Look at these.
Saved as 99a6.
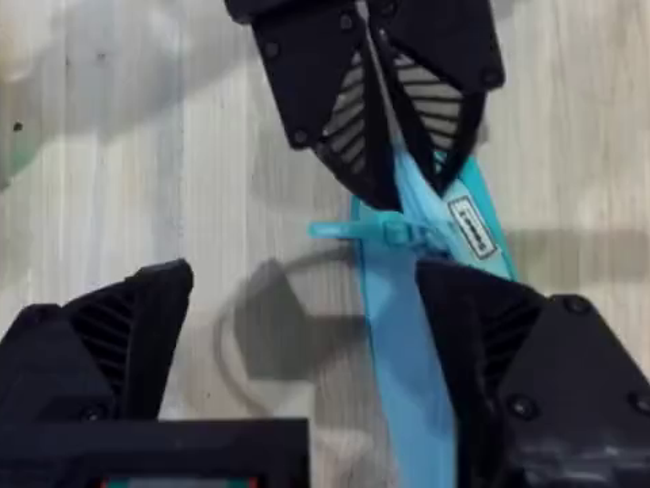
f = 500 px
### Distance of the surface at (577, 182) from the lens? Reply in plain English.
Approximately 283 mm.

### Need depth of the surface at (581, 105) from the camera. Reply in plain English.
The depth is 282 mm.

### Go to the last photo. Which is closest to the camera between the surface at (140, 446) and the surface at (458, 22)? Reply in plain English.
The surface at (140, 446), it seems.

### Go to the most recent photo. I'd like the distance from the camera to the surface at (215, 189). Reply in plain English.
324 mm from the camera.

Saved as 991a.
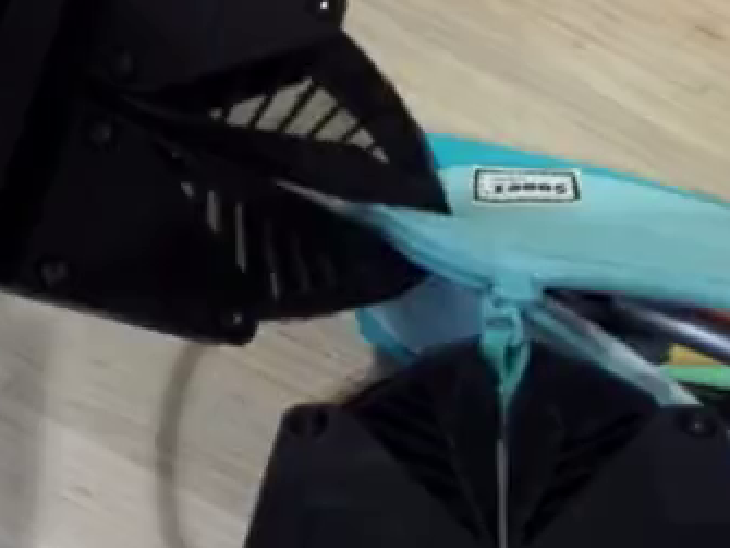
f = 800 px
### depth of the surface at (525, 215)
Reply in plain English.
Roughly 213 mm from the viewpoint.

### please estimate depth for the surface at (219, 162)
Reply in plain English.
191 mm from the camera.

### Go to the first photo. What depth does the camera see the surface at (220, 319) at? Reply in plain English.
I'd estimate 325 mm.

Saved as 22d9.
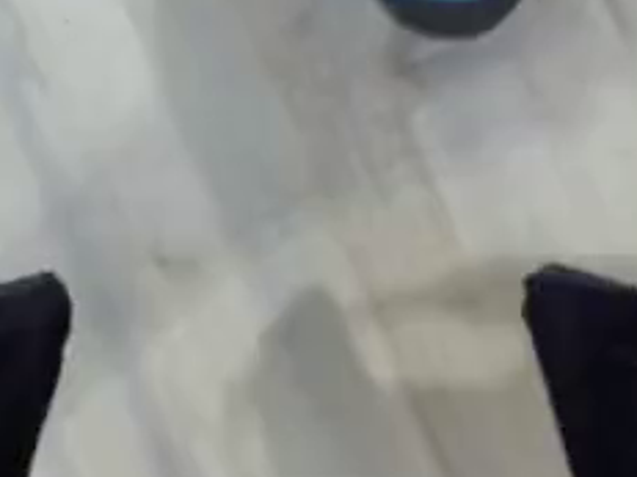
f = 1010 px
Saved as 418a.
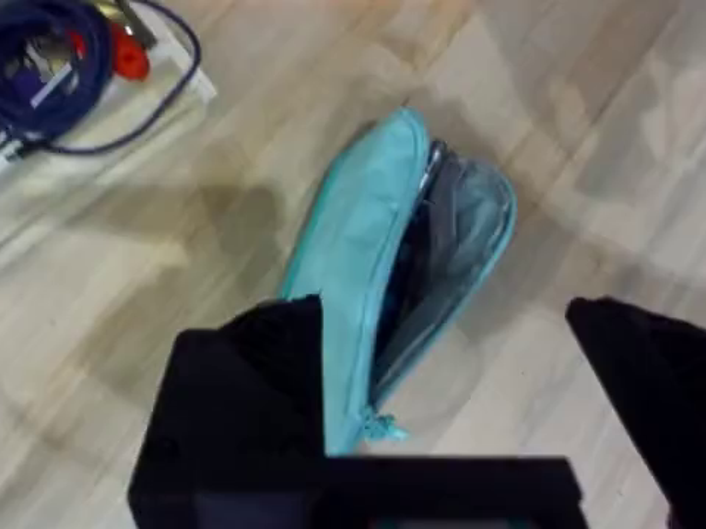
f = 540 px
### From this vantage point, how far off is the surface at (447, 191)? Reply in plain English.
I'd say 362 mm.

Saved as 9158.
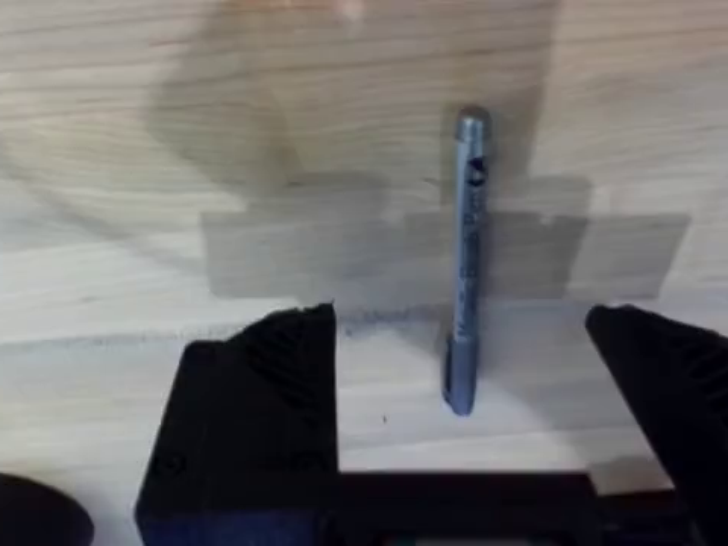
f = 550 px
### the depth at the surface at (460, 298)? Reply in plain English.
The depth is 222 mm.

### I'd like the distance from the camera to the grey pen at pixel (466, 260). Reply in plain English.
It's roughly 210 mm from the lens.

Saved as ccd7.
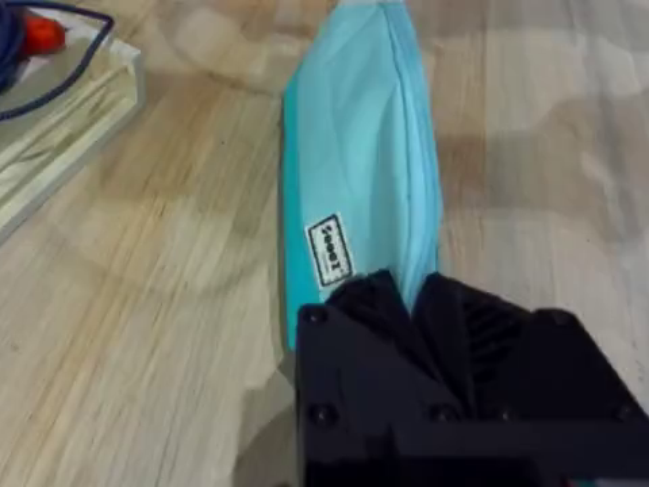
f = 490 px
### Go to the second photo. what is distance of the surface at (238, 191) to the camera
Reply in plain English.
It's 191 mm away.

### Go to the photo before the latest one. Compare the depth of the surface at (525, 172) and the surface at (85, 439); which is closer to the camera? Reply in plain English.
The nearer one is the surface at (525, 172).

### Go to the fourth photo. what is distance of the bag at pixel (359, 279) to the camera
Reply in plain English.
It's 302 mm away.

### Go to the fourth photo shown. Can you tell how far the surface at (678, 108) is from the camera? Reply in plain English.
Looks like 480 mm.

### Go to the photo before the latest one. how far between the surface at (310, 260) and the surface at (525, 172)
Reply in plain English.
It comes to 85 mm.

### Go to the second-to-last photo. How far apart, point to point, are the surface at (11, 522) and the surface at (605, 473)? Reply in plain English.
My estimate is 312 mm.

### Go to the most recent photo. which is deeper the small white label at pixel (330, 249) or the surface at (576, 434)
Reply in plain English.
Farther: the small white label at pixel (330, 249)

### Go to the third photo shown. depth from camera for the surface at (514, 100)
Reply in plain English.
Roughly 405 mm from the viewpoint.

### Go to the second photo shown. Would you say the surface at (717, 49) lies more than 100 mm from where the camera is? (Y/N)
Y.

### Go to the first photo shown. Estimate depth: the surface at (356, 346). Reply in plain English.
It's 308 mm away.

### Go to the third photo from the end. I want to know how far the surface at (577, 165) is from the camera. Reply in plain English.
Around 448 mm.

